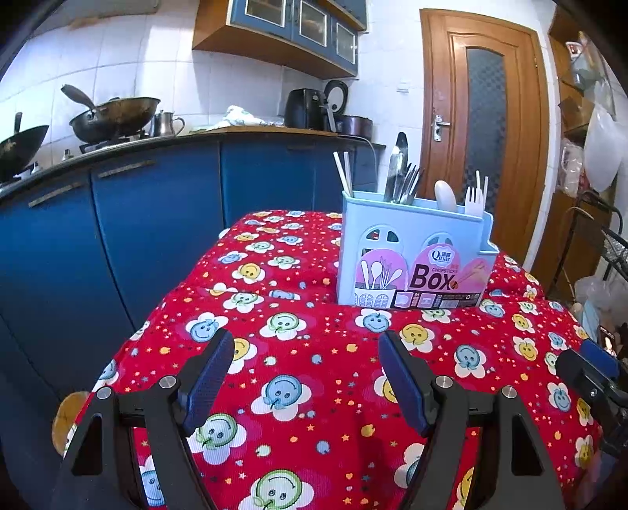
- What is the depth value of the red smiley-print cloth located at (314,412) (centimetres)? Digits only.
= 14.3
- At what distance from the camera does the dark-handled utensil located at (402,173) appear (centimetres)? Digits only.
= 23.7
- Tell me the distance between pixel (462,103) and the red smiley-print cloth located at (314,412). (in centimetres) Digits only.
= 169.3
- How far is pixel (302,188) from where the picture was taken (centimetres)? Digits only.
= 97.9
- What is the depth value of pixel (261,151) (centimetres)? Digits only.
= 73.8
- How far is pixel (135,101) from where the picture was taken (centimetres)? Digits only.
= 44.2
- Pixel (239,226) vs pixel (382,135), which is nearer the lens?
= pixel (239,226)
